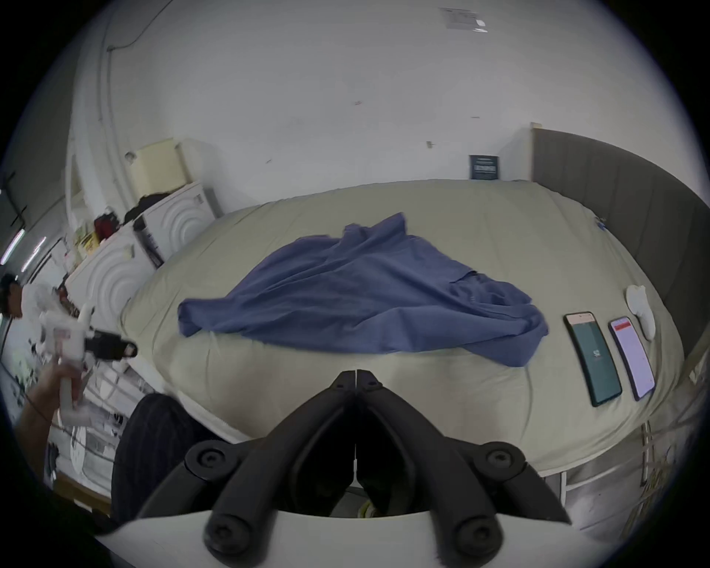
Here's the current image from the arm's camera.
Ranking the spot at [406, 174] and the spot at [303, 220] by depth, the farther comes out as the spot at [406, 174].
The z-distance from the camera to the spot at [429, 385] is 22.5 cm.
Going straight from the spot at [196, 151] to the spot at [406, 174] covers 160.8 cm.
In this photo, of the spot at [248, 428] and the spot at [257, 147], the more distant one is the spot at [257, 147].
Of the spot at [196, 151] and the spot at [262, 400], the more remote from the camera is the spot at [196, 151].
